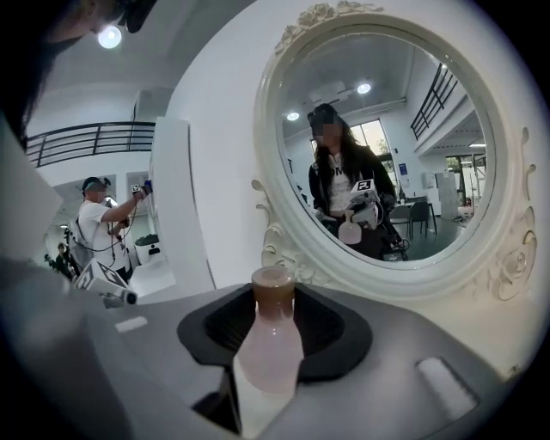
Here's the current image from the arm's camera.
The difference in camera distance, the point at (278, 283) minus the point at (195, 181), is -63.5 centimetres.
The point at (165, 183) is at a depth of 64.9 centimetres.
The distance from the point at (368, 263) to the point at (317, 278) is 10.5 centimetres.
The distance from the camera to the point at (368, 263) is 19.8 centimetres.
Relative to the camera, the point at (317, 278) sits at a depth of 25.2 centimetres.
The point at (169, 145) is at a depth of 65.8 centimetres.
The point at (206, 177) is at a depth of 57.7 centimetres.
